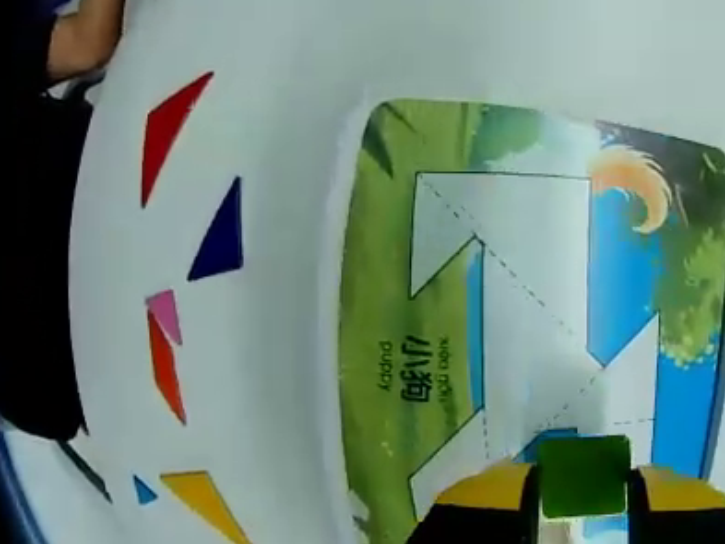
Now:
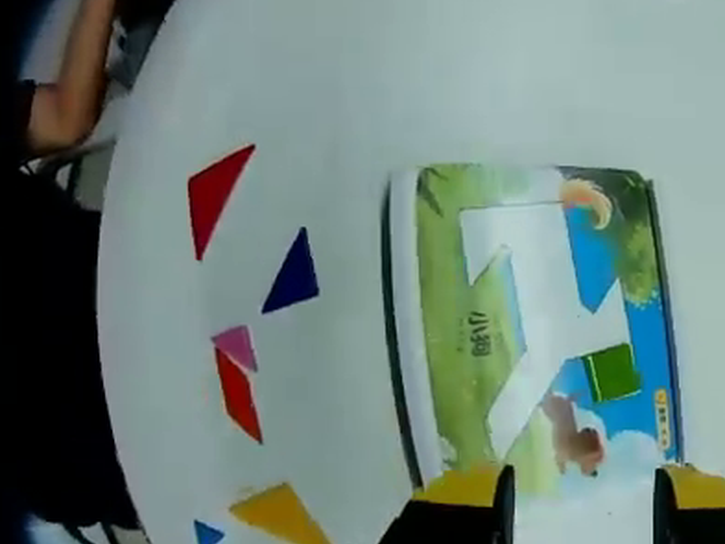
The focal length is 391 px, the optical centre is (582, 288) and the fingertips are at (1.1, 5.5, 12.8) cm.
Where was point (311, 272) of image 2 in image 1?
[238, 236]
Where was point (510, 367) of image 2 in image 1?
[454, 427]
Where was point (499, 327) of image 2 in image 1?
[445, 366]
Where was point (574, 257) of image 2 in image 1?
[592, 272]
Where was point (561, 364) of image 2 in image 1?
[535, 434]
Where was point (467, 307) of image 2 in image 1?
[403, 326]
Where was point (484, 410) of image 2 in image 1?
[409, 471]
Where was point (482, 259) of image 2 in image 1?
[437, 254]
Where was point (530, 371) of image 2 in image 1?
[484, 436]
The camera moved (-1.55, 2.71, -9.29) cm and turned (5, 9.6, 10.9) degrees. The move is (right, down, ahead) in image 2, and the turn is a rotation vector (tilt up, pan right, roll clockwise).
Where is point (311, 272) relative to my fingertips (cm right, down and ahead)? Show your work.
Same point in image 1: (238, 236)
Lens distortion: too large to triangulate
Depth by eye ≈ 19.1 cm
Right of the camera ≈ -16.0 cm
Down from the camera ≈ -0.9 cm
Offset = (right, down, depth) − fingertips = (-16.0, -0.9, 19.1) − (1.1, 5.5, 12.8) = (-17.1, -6.4, 6.3) cm
Between the fingers? no
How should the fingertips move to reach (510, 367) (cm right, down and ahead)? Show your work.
Same point in image 1: (454, 427)
Lens distortion: large, but it has little effect on this depth
Without the rotation = (454, 427) rotated by (-5, -9.6, -10.9) degrees = (406, 509)
Parallax in y = 509 − 367 = 142 px
Pixels from centre = 509 − 288 = 221 px
Depth = (focal length × move down − pixels from centre × move ahead) / parallax = (391 × 2.71 − 221 × (-9.29)) / 142 = (1059.61 − (-2053.09)) / 142 = 3112.7 / 142 = 21.9 cm
Right of the camera ≈ -4.2 cm
Down from the camera ≈ 4.6 cm
Offset = (right, down, depth) − fingertips = (-4.2, 4.6, 21.9) − (1.1, 5.5, 12.8) = (-5.3, -0.9, 9.1) cm
Between the fingers? no
